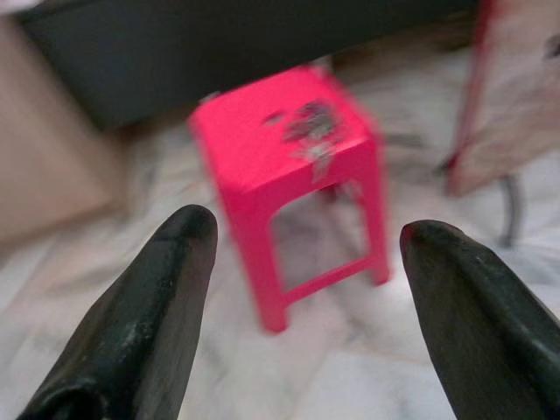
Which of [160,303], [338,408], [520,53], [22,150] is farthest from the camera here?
[22,150]

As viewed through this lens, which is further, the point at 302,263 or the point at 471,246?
the point at 302,263

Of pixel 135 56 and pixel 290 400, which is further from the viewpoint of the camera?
pixel 135 56

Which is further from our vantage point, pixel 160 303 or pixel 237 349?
pixel 237 349

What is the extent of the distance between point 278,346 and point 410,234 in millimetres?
773

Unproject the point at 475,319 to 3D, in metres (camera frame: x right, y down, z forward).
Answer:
(0.036, 0.020, 0.066)

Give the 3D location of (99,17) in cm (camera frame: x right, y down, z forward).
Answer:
(-44.0, -46.4, 84.6)

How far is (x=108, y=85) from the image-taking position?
0.94 meters

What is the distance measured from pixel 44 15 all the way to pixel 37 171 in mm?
365

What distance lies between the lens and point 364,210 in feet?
2.13

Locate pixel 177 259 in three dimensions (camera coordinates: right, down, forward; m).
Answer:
(-0.021, 0.010, 0.070)

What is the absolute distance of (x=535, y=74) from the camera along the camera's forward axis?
561 mm

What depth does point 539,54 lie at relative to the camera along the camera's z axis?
0.54 metres

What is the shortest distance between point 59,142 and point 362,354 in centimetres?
89.7

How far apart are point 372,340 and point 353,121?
0.50 m

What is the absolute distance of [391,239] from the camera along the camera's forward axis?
0.92 m

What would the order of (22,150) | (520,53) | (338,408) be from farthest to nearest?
(22,150) → (338,408) → (520,53)

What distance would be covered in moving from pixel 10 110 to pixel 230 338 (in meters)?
0.71

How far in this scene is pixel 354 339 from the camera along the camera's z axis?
31.41 inches

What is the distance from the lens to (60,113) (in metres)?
0.94

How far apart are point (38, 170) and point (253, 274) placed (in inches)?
24.88

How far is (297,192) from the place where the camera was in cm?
54.6

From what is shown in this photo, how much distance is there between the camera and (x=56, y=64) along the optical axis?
0.88 m
